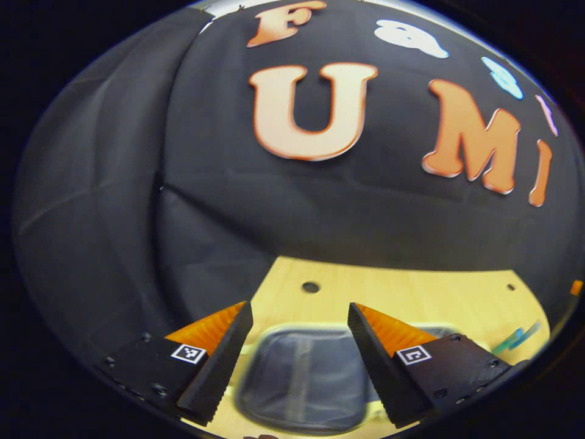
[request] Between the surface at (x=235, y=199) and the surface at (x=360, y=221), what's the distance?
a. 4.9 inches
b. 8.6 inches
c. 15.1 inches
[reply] c. 15.1 inches
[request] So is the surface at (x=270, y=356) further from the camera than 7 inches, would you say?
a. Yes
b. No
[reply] a. Yes
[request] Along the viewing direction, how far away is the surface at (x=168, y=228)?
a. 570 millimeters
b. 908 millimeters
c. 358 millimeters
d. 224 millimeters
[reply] a. 570 millimeters
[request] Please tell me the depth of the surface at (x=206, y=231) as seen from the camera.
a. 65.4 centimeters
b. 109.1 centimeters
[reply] a. 65.4 centimeters
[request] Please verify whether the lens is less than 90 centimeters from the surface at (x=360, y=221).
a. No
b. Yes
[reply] b. Yes
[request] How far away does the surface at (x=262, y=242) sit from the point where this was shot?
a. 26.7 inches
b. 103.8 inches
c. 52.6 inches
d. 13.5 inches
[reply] a. 26.7 inches
